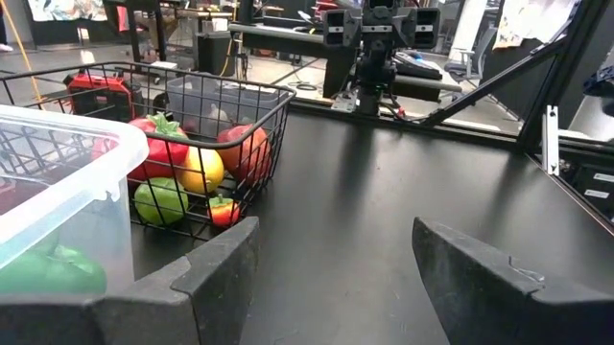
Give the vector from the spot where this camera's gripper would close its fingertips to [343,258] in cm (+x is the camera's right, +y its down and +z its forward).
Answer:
(2.5, 6.6, 21.0)

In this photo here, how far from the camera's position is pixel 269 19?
1.202 metres

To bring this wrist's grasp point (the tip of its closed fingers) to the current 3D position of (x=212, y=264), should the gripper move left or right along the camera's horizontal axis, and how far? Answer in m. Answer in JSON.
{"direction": "left", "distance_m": 0.032}

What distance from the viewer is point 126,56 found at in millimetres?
4443

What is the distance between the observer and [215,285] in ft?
0.224

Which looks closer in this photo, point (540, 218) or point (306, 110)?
point (540, 218)

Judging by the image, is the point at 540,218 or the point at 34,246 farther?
the point at 540,218

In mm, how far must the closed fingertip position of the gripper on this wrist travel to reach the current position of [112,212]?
129

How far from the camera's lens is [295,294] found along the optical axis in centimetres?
27.3

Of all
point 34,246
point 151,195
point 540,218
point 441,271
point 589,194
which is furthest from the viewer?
point 589,194

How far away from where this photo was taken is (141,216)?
326mm

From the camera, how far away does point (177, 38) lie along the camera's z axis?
4802 mm

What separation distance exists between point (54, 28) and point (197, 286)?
6.233 m

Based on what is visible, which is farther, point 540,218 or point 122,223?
point 540,218

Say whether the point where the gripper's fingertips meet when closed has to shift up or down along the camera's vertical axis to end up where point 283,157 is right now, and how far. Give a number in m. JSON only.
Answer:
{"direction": "up", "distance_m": 0.048}

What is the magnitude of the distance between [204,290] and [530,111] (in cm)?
80.1

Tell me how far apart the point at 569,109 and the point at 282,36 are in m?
4.087

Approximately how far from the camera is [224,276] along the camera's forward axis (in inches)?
2.87

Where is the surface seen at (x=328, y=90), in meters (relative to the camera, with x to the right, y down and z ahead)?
(0.068, -0.307, 1.123)

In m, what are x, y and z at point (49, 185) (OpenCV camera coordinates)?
(-0.163, 0.006, 0.193)

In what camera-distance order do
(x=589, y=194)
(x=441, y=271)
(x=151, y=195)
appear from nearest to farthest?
(x=441, y=271) → (x=151, y=195) → (x=589, y=194)

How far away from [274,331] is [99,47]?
598.0 cm

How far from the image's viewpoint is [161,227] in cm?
32.9

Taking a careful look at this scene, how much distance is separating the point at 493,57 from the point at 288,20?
4966 millimetres

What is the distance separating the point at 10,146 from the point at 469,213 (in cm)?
46.7

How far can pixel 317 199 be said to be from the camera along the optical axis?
414 millimetres

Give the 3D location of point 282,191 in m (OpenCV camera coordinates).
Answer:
(-0.037, 0.021, 0.423)
